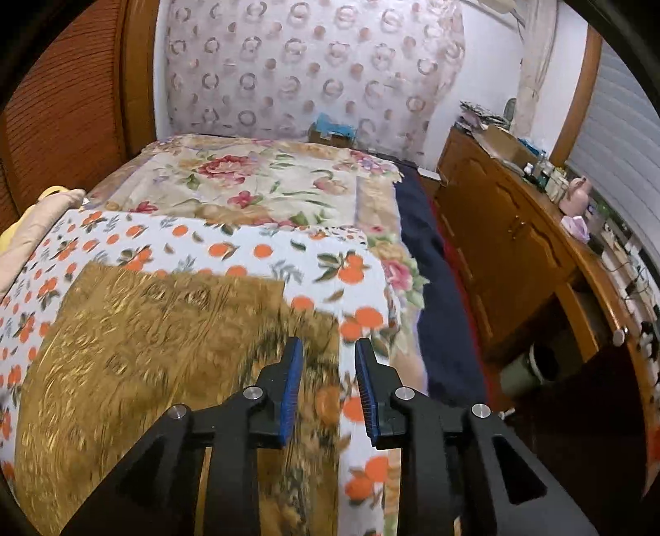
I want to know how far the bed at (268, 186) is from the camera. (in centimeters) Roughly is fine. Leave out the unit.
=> 82
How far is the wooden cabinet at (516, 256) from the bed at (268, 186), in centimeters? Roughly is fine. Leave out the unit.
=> 110
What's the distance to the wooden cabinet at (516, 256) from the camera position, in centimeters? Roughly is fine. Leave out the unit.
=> 94
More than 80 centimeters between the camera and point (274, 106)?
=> Yes.
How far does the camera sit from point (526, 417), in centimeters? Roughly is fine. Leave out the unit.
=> 78
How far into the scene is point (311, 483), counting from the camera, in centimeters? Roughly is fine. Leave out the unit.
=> 12
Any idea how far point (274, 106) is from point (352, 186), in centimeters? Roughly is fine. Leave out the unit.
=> 117
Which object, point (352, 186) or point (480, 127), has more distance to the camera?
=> point (480, 127)
